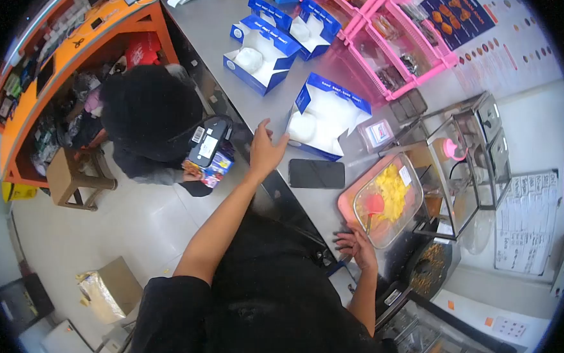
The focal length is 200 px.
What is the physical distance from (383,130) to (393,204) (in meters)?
0.259

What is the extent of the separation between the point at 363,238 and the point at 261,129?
16.47 inches

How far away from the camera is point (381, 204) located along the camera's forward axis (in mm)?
549

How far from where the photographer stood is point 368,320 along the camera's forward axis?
0.373m

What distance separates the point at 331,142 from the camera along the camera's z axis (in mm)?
576

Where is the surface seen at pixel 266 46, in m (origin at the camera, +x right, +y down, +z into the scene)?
(-0.046, -0.408, 0.522)

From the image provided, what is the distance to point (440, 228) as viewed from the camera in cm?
56.6

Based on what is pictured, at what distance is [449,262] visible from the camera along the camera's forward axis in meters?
0.617

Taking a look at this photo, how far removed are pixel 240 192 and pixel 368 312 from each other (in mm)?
453

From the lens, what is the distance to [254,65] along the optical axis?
0.523m

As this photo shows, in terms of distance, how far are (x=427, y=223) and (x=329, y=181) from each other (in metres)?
0.531

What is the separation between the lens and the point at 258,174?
429 millimetres

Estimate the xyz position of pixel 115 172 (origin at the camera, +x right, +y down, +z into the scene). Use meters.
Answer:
(-1.341, -0.053, 1.168)

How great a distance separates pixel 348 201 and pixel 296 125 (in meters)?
0.279

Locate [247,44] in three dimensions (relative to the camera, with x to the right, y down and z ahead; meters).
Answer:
(-0.110, -0.430, 0.532)

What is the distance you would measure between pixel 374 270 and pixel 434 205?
40.2 centimetres

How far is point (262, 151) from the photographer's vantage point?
1.455ft

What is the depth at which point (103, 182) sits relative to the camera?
107.4 cm
